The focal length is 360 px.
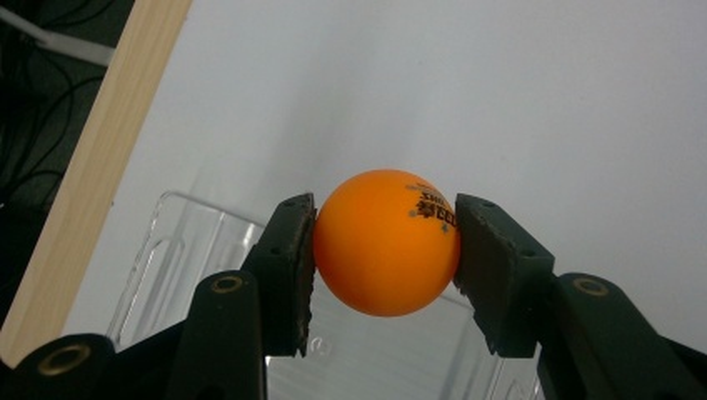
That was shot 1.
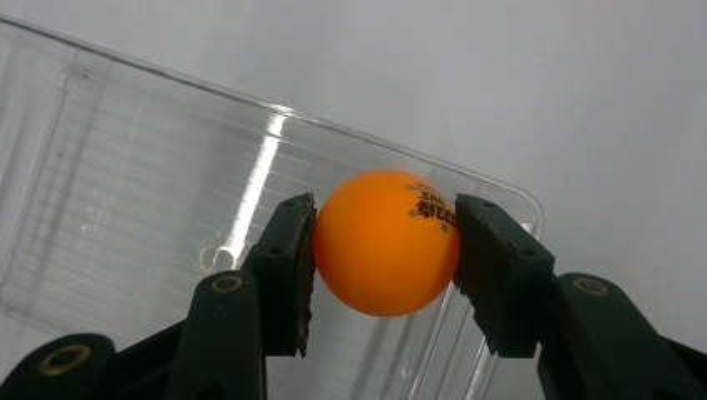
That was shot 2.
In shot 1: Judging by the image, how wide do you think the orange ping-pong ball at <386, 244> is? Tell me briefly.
About 3.4 cm.
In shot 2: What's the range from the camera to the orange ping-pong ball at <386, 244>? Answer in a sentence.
It's 7.6 cm away.
